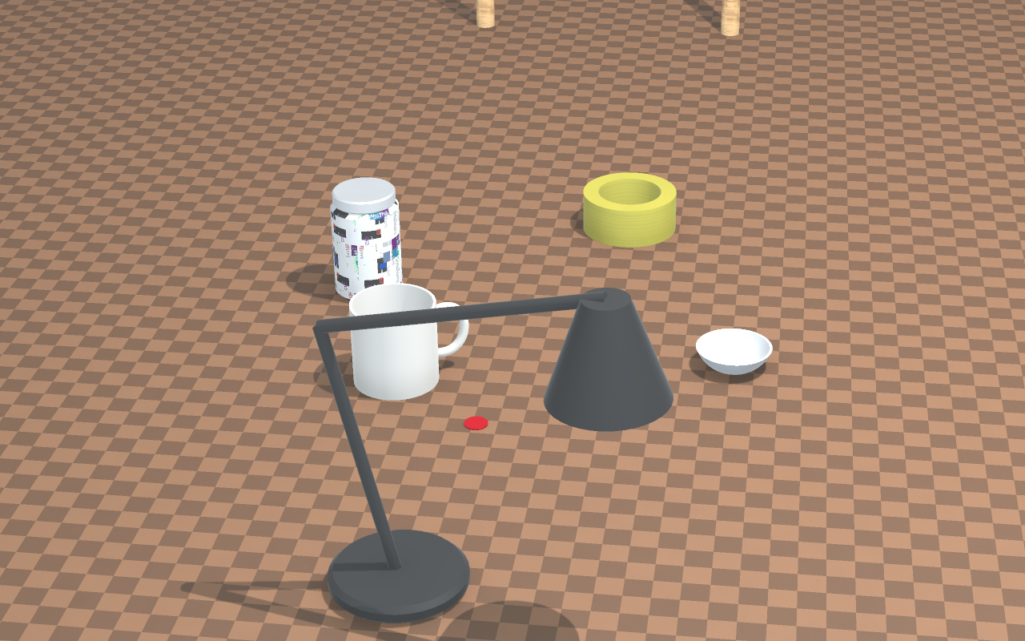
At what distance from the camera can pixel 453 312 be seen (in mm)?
1563

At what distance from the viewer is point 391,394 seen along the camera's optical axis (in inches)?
78.71

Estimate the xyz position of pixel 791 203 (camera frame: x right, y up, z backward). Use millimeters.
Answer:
(350, 147, -2412)

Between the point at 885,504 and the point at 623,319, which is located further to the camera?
the point at 885,504

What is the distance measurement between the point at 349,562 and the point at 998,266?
931 millimetres

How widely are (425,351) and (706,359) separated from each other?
0.968 ft

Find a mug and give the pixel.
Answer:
[398, 348]

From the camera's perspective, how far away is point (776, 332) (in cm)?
211.8

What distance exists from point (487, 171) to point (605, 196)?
0.700ft

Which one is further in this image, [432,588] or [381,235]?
[381,235]

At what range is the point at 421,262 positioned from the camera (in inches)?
89.90

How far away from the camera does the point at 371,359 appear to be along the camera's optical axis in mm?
1986

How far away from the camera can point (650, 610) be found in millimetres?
1678

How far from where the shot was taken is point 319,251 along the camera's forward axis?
2315mm

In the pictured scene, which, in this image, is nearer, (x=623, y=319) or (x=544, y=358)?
(x=623, y=319)

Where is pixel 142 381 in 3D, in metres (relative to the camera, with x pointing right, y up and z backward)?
(-0.393, -0.065, -2.045)

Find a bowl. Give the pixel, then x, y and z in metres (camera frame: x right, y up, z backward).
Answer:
(733,350), at (0.238, -0.032, -2.072)

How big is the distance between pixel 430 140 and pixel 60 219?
0.51 m

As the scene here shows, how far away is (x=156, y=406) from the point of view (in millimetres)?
1999
